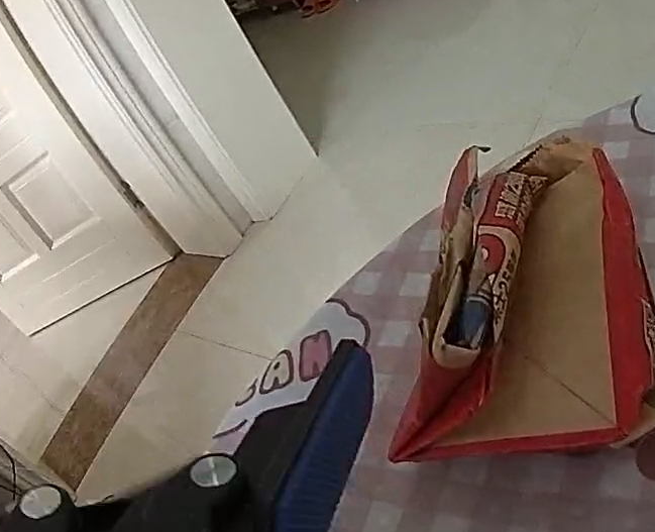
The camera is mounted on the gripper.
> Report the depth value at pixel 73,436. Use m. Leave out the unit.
1.58
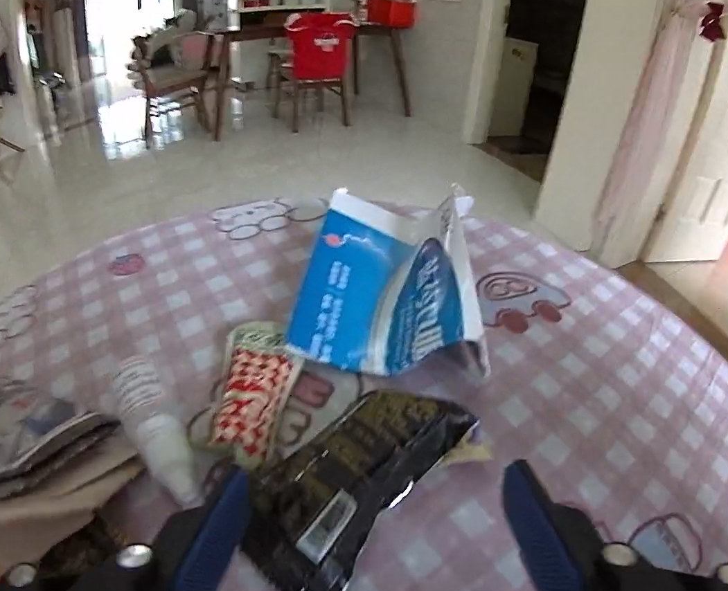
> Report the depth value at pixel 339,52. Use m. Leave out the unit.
2.26
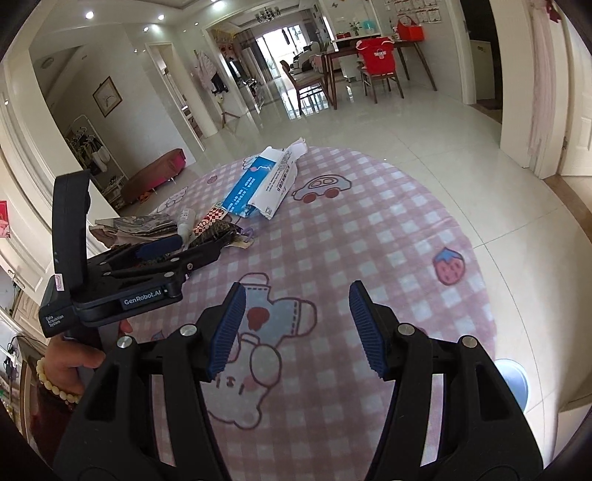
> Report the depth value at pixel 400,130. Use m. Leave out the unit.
1.63
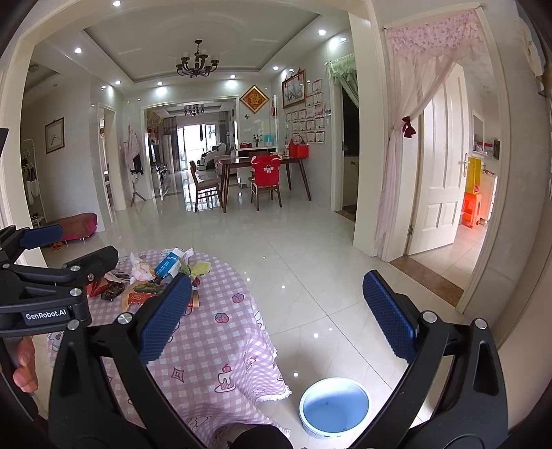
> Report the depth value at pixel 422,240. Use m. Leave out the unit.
1.67
